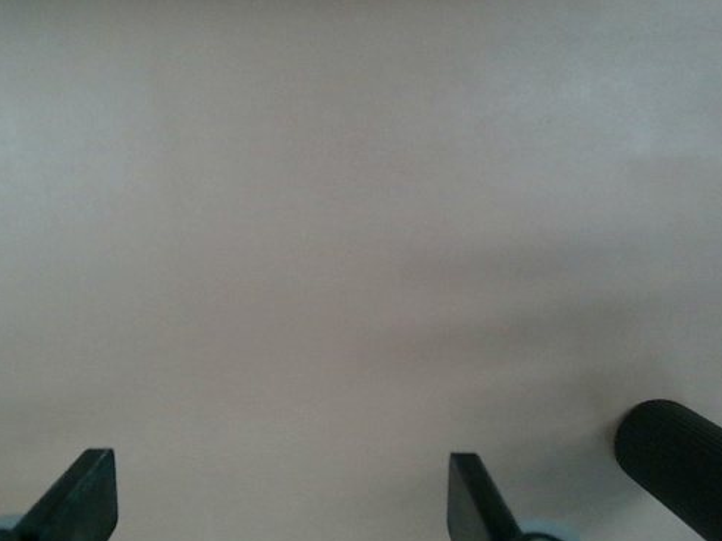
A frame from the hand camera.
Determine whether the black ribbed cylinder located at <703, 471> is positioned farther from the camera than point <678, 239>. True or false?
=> false
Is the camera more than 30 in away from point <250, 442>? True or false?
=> false
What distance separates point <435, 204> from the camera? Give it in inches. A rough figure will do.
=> It's roughly 23 in from the lens.
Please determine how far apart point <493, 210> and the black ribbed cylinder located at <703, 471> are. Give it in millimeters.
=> It comes to 295 mm.
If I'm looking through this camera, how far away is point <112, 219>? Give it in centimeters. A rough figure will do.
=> The camera is 53 cm from point <112, 219>.
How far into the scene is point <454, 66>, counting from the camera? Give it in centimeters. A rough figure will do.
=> Close to 55 cm.
